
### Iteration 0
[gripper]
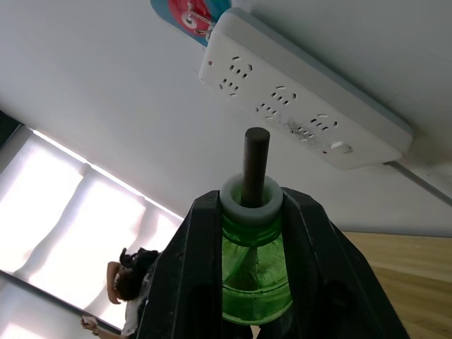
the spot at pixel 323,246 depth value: 2.6 inches
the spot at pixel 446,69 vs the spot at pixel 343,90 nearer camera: the spot at pixel 446,69
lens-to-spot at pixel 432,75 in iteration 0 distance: 7.1 inches

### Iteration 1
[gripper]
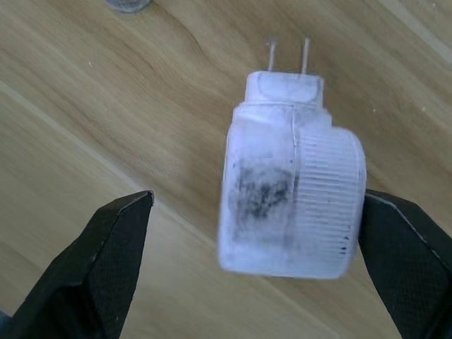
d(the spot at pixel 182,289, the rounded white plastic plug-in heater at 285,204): 3.6 inches
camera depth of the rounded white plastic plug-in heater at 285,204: 3.5 inches
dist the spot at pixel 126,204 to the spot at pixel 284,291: 4.2 inches
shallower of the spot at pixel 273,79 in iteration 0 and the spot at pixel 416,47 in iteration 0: the spot at pixel 416,47 in iteration 0
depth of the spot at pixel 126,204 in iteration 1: 3.2 inches
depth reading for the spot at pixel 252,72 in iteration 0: 8.4 inches
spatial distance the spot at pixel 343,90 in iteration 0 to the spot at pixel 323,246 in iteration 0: 6.8 inches
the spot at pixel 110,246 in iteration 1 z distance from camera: 2.7 inches
